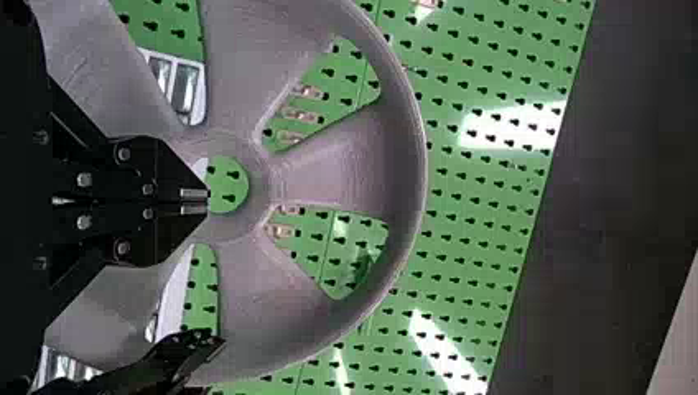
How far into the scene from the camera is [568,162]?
931mm

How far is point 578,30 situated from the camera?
82.0 centimetres

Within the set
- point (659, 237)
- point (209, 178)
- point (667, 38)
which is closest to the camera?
point (209, 178)

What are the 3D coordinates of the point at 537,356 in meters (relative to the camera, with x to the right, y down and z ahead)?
(0.546, 0.452, 1.018)

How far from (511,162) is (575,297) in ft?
1.585

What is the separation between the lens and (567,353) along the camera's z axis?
1035 mm

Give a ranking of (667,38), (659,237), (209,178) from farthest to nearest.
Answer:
(659,237) → (667,38) → (209,178)

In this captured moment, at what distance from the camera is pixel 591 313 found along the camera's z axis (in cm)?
102.8

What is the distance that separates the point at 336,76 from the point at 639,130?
844 mm

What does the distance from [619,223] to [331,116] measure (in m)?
0.871

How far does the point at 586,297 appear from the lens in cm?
101.6

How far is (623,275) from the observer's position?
102.4cm

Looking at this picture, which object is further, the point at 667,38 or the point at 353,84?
the point at 667,38

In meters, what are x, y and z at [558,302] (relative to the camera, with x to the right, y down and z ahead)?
(0.597, 0.290, 1.001)

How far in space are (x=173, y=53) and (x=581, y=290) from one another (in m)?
1.190

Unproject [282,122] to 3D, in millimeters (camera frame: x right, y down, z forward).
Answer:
(-137, -161, 738)

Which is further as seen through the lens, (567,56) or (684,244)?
(684,244)

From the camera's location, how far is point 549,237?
96.1 centimetres

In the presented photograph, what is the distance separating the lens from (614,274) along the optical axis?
1019 mm

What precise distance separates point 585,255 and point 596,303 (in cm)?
15.9

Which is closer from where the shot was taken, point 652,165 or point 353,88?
point 353,88

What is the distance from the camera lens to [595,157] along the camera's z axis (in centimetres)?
94.3

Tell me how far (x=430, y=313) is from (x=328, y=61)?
0.625 m
